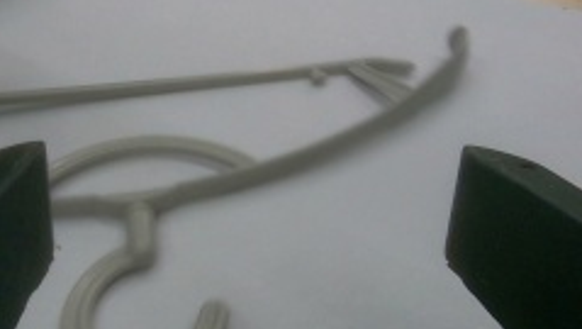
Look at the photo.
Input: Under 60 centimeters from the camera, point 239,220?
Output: yes
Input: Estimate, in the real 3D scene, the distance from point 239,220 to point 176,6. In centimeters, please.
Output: Somewhere around 20.4 centimeters.
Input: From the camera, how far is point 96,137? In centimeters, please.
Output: Roughly 26.8 centimeters.
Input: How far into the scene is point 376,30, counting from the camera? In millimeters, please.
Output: Looks like 359 millimeters.
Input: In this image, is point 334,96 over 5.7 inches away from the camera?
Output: yes
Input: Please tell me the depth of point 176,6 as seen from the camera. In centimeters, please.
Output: It's roughly 37.2 centimeters from the lens.
